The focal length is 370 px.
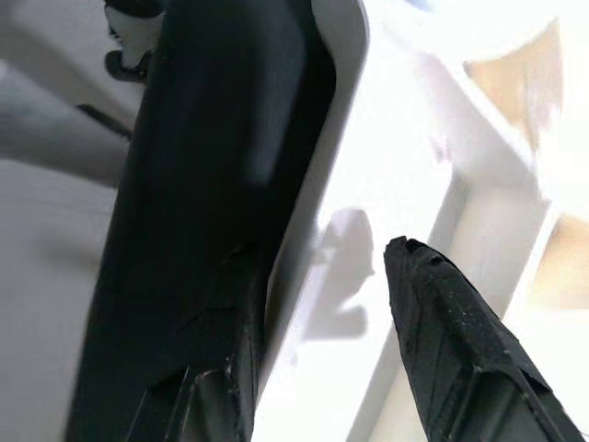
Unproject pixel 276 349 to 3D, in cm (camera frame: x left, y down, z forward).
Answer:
(0.5, 3.1, 8.7)

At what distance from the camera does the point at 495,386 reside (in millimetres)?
63

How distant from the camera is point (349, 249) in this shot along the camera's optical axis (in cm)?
11.8

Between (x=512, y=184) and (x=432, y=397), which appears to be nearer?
(x=432, y=397)

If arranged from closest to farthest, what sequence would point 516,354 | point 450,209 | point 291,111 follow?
point 516,354
point 291,111
point 450,209

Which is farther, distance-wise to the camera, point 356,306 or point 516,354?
point 356,306

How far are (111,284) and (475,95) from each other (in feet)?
0.38

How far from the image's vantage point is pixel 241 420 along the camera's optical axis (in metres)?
0.07

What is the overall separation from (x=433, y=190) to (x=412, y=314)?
0.256ft

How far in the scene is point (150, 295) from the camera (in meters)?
0.10

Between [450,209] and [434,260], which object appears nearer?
[434,260]

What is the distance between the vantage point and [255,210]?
0.355 feet

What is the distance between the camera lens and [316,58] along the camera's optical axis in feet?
0.35

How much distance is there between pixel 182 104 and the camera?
98mm

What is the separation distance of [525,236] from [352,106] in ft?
0.36

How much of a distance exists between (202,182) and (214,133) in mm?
15

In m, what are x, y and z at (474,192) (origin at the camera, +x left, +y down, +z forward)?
(-0.076, -0.011, 0.158)

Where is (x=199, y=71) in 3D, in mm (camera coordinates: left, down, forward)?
(27, -40, 100)

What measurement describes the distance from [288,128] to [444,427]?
84 mm

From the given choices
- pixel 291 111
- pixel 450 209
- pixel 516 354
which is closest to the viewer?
pixel 516 354

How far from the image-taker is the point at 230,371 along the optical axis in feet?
0.21

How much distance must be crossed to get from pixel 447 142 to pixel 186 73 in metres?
0.10

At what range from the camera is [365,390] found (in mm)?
155
